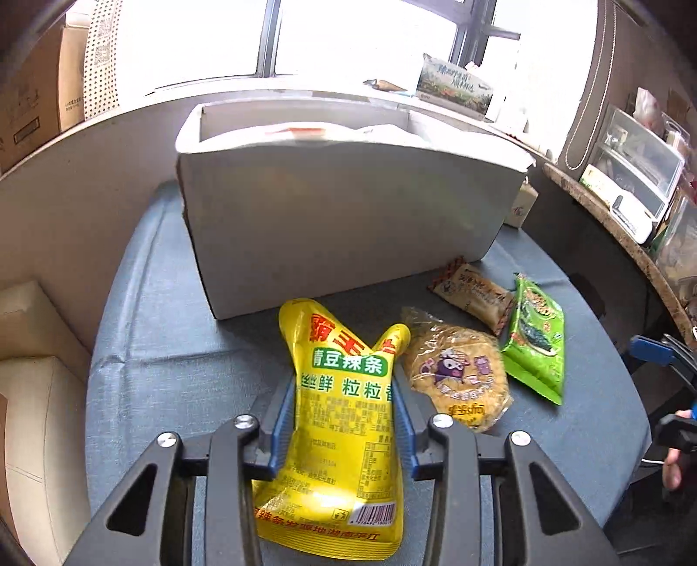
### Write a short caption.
A gripper reaches for a yellow snack pouch on a cloth-covered table.

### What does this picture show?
It shows a gripper at a yellow pouch on a blue-grey tablecloth, with other packaged snacks and a white box in front of a window.

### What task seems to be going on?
A gripper seems to be picking up packaged snacks from a table, perhaps to put them in the box.

### how far apart the point at (323, 227) and the yellow snack pouch @ (340, 439)
Measure in centimetres.
Approximately 11.6 cm.

### please estimate depth for the point at (220, 201)
Measure in centimetres.
Approximately 11.4 cm.

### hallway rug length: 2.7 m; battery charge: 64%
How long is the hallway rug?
The hallway rug is 2.7 m long.

### the white open box @ (340, 217) vs the yellow snack pouch @ (340, 439), which is further away
The white open box.

